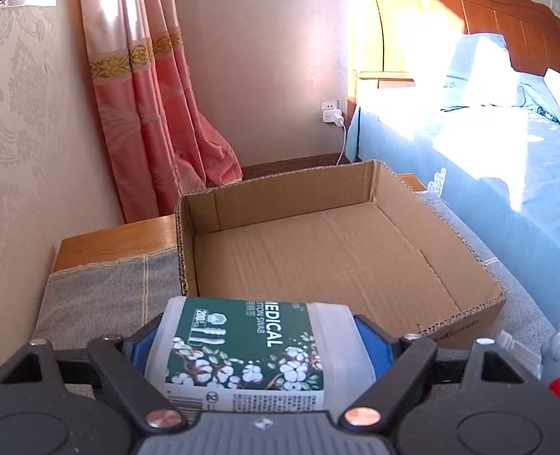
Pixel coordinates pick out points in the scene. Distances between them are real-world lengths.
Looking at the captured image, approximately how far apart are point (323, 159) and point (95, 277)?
4.546 feet

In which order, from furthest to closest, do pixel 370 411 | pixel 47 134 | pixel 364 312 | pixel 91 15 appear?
pixel 91 15
pixel 47 134
pixel 364 312
pixel 370 411

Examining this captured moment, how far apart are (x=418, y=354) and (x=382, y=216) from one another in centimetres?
35.0

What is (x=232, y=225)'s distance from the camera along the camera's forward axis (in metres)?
0.411

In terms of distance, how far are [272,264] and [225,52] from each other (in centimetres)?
114.9

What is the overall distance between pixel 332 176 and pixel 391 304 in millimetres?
178

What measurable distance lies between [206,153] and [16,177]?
0.862 metres

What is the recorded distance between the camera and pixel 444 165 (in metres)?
0.884

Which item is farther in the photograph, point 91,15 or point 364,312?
point 91,15

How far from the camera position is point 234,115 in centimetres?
138.2

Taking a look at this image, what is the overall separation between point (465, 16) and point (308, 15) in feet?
2.557

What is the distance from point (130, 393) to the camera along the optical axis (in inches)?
2.50

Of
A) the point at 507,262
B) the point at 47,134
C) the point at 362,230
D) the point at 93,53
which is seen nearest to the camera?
the point at 362,230

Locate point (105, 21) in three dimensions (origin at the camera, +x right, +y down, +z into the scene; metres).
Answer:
(-0.376, -0.463, 0.573)

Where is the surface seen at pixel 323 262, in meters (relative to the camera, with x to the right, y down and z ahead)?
(0.047, 0.037, 0.360)

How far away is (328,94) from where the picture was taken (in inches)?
57.50

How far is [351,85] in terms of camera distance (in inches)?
52.02

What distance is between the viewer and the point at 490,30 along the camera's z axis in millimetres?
1254

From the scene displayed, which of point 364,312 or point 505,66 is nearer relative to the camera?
point 364,312

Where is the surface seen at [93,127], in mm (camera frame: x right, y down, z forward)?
(-449, -248, 709)

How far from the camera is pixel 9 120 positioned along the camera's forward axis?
316 mm

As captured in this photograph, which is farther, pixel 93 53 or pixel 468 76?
pixel 468 76

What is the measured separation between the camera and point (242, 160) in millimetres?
1511
